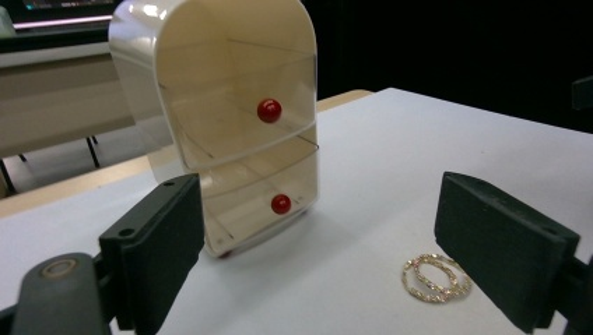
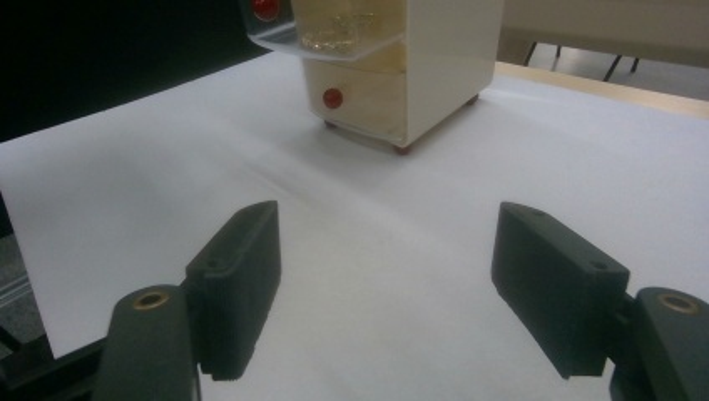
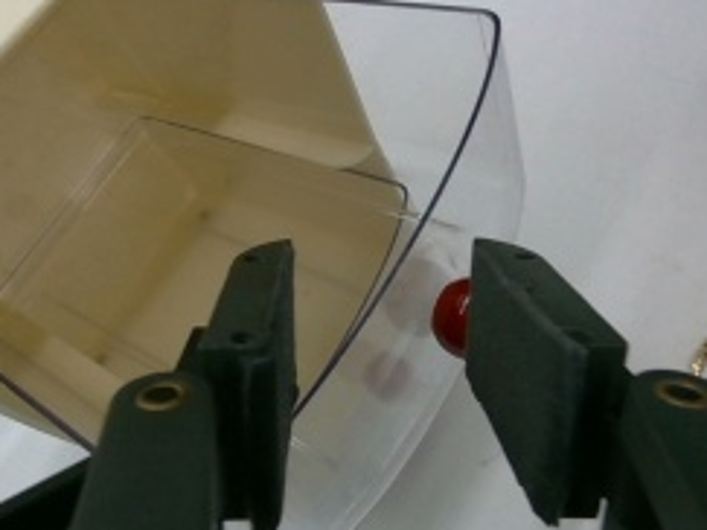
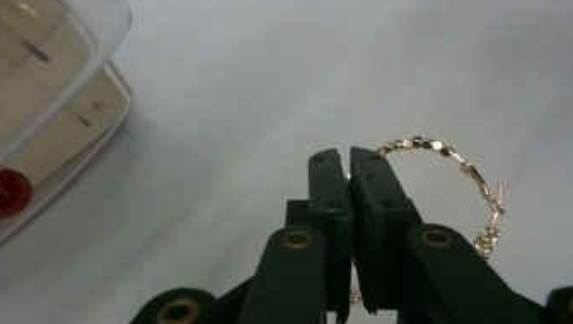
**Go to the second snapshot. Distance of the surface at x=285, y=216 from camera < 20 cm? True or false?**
False.

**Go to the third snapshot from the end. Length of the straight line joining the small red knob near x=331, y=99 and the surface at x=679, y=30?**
161.1 cm.

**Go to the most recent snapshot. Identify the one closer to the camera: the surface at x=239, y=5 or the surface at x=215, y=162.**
The surface at x=215, y=162.

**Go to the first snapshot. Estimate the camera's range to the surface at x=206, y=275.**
26.1 cm.

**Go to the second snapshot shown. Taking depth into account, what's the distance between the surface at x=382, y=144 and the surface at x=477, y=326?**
19.9 cm.

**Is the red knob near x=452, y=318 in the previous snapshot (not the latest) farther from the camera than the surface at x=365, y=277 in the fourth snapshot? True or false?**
True.

